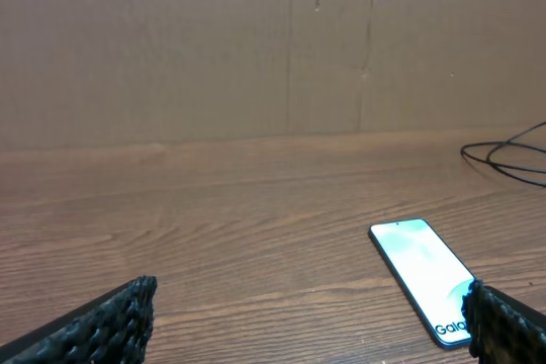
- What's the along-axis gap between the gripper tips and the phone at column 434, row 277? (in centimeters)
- 17.9 centimeters
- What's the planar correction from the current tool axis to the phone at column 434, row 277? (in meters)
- right 0.118 meters, down 0.154 meters
